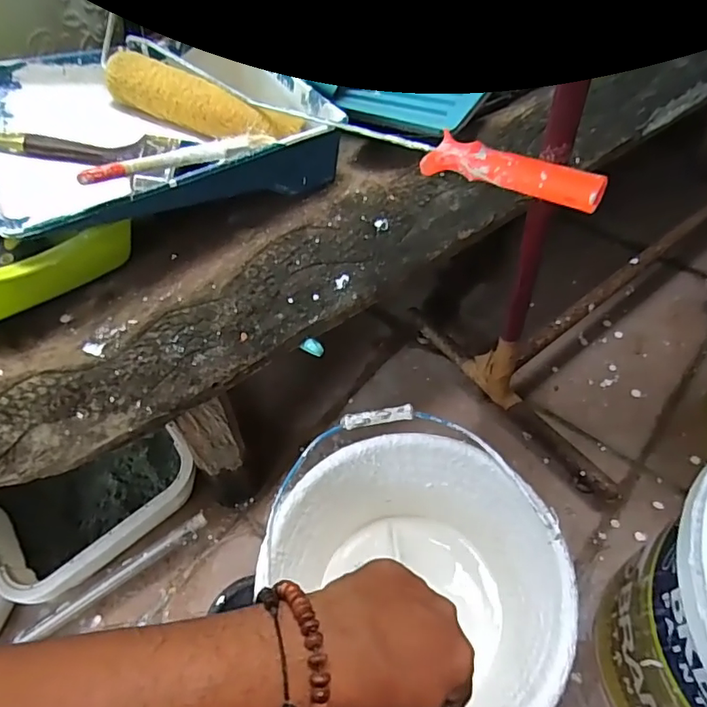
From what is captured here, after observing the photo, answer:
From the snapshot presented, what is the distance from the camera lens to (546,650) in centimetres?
47.2

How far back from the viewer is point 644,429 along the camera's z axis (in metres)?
0.77

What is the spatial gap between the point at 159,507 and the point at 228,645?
51.3 cm

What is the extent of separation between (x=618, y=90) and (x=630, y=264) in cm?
25.7

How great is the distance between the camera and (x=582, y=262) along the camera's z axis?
0.94 m

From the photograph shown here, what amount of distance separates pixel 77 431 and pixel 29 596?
0.937 ft

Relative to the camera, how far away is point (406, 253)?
0.61 meters

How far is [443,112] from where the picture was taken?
615 mm

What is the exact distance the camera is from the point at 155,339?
1.750 ft

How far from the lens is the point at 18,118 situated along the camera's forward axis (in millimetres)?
563

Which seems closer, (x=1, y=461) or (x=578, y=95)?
(x=578, y=95)

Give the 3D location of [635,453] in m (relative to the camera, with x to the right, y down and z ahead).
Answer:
(0.401, 0.142, 0.742)

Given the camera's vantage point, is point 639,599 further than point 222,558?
No

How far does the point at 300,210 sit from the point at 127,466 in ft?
1.52

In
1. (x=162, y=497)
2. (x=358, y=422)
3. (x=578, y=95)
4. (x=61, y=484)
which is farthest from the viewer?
(x=61, y=484)

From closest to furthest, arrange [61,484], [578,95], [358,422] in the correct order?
[578,95] < [358,422] < [61,484]

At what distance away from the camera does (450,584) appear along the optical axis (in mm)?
631

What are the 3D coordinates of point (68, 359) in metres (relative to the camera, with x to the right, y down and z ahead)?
(-0.276, 0.006, 0.507)

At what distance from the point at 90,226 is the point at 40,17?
367 mm

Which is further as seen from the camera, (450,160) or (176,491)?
(176,491)

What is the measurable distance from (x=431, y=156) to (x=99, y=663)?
44.8 cm

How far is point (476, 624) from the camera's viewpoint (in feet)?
2.00

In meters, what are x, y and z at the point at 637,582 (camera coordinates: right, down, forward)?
(0.275, 0.221, 0.506)
